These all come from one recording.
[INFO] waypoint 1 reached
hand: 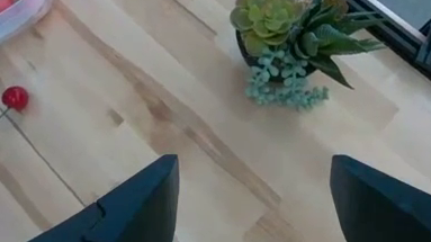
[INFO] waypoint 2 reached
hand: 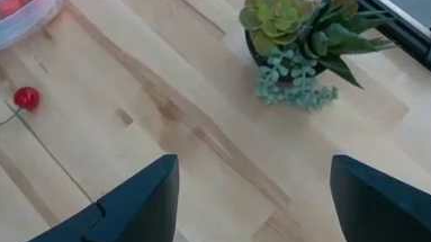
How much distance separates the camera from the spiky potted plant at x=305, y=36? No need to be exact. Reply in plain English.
The spiky potted plant at x=305, y=36 is at a depth of 33 cm.

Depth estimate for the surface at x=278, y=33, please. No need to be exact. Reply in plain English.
The surface at x=278, y=33 lies at roughly 34 cm from the camera.

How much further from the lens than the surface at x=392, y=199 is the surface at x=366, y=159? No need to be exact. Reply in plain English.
The offset in depth of the surface at x=366, y=159 relative to the surface at x=392, y=199 is 30 cm.

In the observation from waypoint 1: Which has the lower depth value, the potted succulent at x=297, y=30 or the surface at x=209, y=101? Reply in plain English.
When the potted succulent at x=297, y=30 and the surface at x=209, y=101 are compared by distance to the camera, the closer is the potted succulent at x=297, y=30.

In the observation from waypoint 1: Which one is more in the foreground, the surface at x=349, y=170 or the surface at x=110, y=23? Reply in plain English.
When the surface at x=349, y=170 and the surface at x=110, y=23 are compared by distance to the camera, the closer is the surface at x=349, y=170.

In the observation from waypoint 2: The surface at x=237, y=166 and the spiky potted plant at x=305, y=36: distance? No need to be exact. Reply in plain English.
The actual distance between the surface at x=237, y=166 and the spiky potted plant at x=305, y=36 is close to 15 cm.

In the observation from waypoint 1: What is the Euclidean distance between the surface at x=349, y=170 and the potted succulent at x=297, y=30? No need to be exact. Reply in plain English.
The estimated distance from the potted succulent at x=297, y=30 to the surface at x=349, y=170 is 25 cm.

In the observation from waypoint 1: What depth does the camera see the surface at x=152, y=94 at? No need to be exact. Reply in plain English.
Looking through the camera, the surface at x=152, y=94 is about 40 cm away.

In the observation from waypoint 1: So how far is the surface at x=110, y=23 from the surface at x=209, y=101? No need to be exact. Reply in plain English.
Measured in 3D, the distance from the surface at x=110, y=23 to the surface at x=209, y=101 is 15 cm.

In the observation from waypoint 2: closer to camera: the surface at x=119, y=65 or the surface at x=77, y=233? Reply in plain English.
Between the surface at x=77, y=233 and the surface at x=119, y=65, the nearer to the camera turns out to be the surface at x=77, y=233.

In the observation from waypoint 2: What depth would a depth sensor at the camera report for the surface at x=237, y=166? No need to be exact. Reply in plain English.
The depth of the surface at x=237, y=166 is 38 cm.

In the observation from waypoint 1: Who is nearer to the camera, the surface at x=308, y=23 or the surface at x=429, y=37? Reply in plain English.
Out of the surface at x=308, y=23 and the surface at x=429, y=37, closest to the camera is the surface at x=308, y=23.

